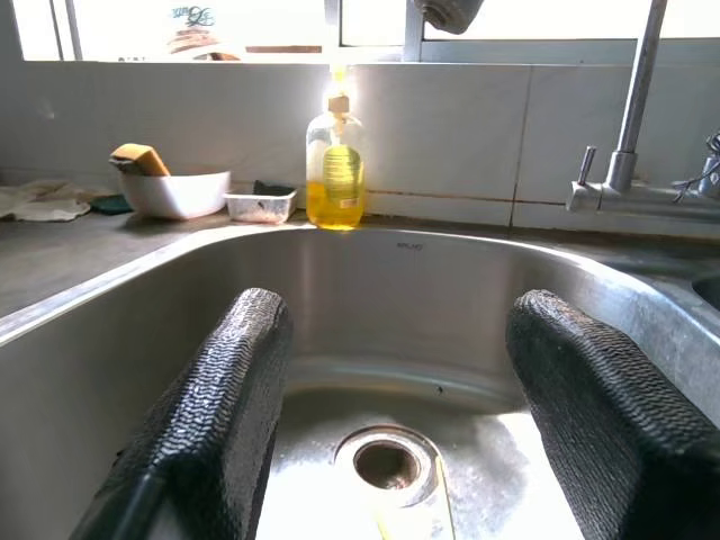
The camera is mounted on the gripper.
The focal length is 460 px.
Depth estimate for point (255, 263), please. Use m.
0.511 m
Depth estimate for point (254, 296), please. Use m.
0.094 m
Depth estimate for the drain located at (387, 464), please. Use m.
0.458 m
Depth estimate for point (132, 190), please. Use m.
0.532 m
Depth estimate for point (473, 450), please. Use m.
0.471 m
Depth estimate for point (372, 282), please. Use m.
0.548 m
